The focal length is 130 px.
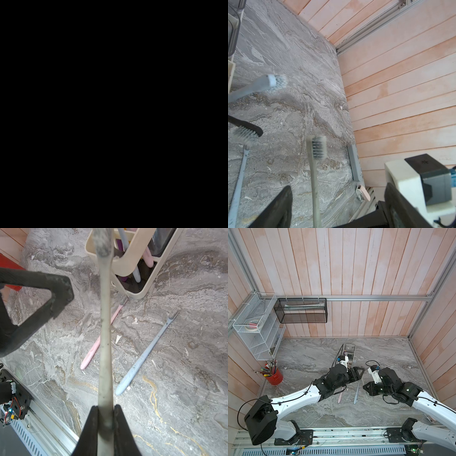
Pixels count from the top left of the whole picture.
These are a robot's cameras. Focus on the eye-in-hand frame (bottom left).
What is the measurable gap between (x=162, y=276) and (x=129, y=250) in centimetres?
11.7

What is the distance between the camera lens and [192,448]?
201mm

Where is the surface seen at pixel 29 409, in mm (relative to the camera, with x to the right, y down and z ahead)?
(-256, 192, 373)

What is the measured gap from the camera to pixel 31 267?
0.474 m

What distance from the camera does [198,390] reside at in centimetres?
20.7

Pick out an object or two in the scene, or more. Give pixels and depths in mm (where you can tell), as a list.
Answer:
- toothbrush holder (135, 294): 253 mm
- blue toothbrush (145, 354): 242 mm
- pink toothbrush (95, 346): 292 mm
- marble table (207, 366): 206 mm
- beige toothbrush (105, 326)

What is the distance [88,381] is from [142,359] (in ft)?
0.451

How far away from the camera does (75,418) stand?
296 millimetres

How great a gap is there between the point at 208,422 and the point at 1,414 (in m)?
0.599

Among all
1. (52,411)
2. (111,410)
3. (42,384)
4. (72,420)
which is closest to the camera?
(111,410)

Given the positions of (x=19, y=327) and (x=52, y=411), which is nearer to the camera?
(x=19, y=327)

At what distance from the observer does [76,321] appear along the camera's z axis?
336mm

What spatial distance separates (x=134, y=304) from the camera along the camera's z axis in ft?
0.892

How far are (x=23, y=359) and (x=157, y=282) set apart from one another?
1.506 feet

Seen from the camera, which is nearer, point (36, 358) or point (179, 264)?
point (179, 264)

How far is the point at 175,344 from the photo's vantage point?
23.0 centimetres

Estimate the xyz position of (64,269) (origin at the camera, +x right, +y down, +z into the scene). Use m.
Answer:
(-0.153, -0.210, 0.385)

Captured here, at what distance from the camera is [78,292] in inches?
13.67
